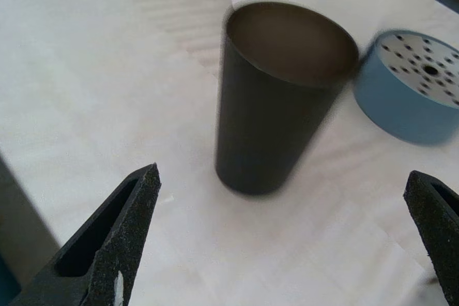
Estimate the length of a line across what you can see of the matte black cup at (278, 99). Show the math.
Actual size ≈ 7.0 cm
Edges: (220, 96), (332, 102)
Size in pixels = √((332 - 220)² + (102 - 96)²) = 112 px
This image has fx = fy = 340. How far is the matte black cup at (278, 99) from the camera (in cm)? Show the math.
Depth = focal length · actual size / size in pixels = 340 · 7.0 / 112 = 21.2 cm
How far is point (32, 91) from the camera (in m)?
0.295
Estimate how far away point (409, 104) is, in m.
0.319
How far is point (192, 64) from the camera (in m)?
0.362
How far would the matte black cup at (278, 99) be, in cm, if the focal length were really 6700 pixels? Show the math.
Depth = focal length · actual size / size in pixels = 6700 · 7.0 / 112 = 418.8 cm
